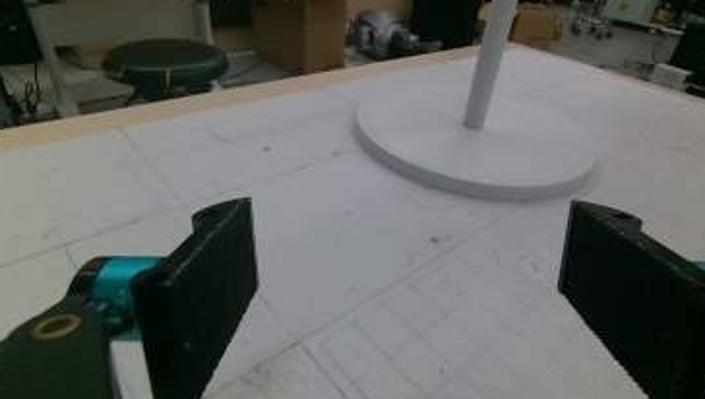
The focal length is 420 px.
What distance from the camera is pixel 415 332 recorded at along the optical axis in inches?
7.74

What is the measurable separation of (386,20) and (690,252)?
2.607 m

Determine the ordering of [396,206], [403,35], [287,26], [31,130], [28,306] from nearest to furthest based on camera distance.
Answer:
[28,306] < [396,206] < [31,130] < [287,26] < [403,35]

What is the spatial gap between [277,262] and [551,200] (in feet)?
0.656

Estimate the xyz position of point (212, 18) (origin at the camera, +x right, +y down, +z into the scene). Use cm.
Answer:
(-78.7, -102.0, 239.9)

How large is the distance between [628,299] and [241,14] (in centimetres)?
273.6

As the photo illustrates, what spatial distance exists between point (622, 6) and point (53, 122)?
16.063 ft

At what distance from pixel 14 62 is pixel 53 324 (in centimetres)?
264.9

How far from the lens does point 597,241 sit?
0.087m

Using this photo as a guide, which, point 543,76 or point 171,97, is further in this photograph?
point 171,97

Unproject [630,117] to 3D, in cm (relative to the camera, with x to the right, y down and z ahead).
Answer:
(30.8, -9.1, 45.2)

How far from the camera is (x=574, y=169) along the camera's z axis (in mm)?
317

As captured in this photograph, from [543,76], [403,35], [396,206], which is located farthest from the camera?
[403,35]

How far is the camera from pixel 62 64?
212.7 centimetres

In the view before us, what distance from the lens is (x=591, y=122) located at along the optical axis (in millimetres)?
429

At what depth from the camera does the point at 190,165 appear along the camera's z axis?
1.006ft

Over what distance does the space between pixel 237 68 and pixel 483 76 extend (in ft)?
7.461

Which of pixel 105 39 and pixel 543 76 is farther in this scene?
pixel 105 39

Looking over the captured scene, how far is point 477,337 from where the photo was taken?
19.6 cm

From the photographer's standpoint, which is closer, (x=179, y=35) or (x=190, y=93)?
(x=190, y=93)

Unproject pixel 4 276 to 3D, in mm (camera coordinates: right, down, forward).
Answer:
(-171, 38, 211)

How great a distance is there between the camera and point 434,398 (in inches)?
6.69

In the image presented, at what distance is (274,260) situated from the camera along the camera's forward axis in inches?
9.12
